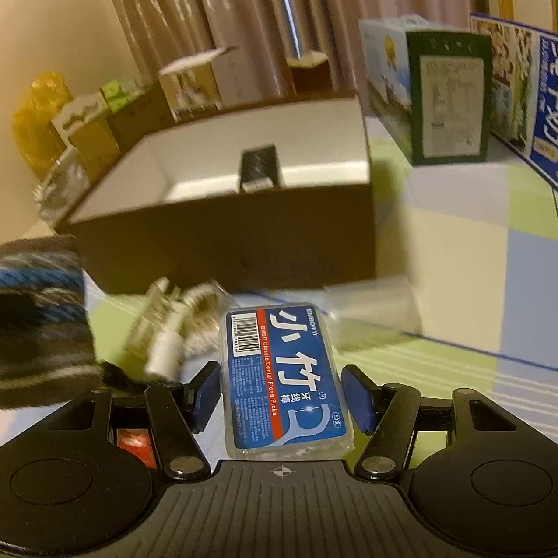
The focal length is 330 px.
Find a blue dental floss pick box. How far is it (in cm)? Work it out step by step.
Pixel: (283, 397)
Edge pixels: (223, 385), (338, 380)
Size in the image = sqrt((338 - 223)**2 + (385 - 380)**2) = 115 px
Actual size ~ 4.7 cm
Distance = focal length * actual size / size in the image = 330 * 4.7 / 115 = 13.5 cm
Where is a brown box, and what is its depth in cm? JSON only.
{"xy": [169, 211], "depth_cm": 26.6}
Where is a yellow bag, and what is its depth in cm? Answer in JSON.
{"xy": [38, 142], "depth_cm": 111.1}
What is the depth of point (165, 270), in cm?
33.2
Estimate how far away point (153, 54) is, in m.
1.454
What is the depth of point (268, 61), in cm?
125.8
